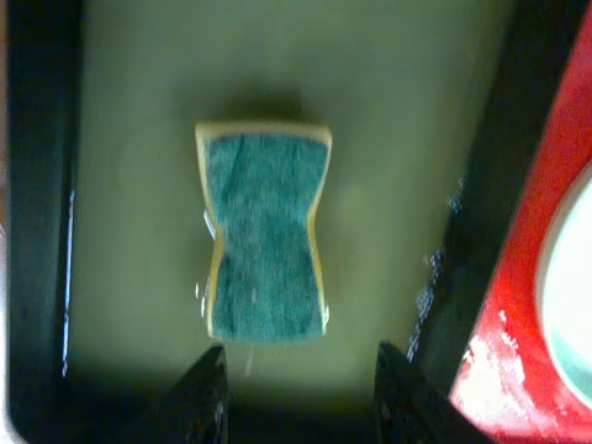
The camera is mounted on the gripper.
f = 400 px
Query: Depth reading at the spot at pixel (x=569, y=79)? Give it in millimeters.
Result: 179 millimeters.
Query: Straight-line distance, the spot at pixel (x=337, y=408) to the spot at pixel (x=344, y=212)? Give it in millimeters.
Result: 111 millimeters.
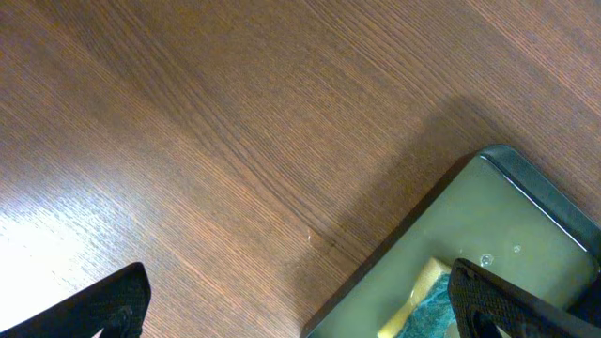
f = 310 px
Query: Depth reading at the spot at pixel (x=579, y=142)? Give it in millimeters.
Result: 297 millimeters.
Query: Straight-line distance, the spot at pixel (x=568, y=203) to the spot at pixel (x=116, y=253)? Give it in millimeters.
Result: 422 millimeters.
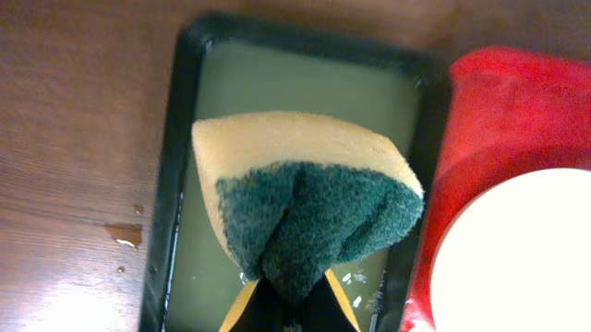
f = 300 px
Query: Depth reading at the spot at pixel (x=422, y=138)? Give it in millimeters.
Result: 227 millimeters.
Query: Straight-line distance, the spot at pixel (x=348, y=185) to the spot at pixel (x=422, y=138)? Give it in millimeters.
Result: 182 millimeters.
